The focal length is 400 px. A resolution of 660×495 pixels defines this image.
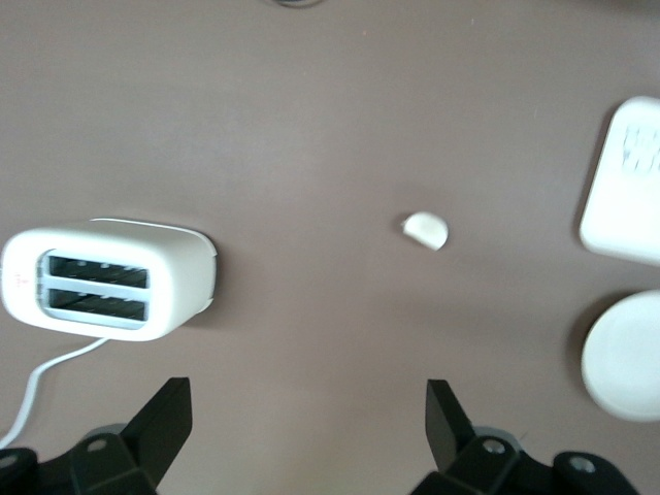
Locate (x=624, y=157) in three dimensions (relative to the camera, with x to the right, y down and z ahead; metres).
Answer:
(0.428, -0.139, 0.581)

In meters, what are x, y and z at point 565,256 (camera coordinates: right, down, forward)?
(0.358, 0.007, 0.611)

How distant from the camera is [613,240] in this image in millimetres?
599

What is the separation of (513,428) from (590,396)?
13.3 cm

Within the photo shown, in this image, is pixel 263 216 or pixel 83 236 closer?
pixel 83 236

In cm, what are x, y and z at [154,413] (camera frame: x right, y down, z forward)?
(-5.6, 5.0, 12.4)

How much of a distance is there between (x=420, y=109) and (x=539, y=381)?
0.469 metres

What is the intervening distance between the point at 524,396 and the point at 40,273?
0.723 meters

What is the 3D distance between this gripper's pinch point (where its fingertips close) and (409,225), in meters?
0.473

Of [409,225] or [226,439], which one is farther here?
[226,439]

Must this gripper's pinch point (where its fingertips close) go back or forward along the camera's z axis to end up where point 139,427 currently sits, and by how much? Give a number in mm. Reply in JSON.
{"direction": "back", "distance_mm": 48}

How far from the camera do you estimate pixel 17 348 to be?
677 millimetres

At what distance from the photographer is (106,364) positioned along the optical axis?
674mm

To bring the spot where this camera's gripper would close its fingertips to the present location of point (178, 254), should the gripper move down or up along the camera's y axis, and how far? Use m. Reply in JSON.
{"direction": "up", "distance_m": 0.059}

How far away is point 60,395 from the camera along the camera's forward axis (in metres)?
0.686

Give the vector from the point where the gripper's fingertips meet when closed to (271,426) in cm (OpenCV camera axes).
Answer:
(-9.4, 23.3, 50.9)

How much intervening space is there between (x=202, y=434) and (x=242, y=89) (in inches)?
22.53

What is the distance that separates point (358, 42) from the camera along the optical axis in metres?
0.583

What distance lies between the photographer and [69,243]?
0.488 m

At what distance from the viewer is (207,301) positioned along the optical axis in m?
0.626

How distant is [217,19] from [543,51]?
48.0 cm

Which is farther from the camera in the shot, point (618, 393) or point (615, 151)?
point (618, 393)

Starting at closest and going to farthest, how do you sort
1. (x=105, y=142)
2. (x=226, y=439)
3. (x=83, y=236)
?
(x=83, y=236), (x=105, y=142), (x=226, y=439)

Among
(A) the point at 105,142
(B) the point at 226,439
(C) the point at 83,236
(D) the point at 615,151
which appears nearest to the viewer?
(C) the point at 83,236

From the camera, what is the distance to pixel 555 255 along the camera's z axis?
2.006 feet

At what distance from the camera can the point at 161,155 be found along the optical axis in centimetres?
62.0

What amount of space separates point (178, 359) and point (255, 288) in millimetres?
182
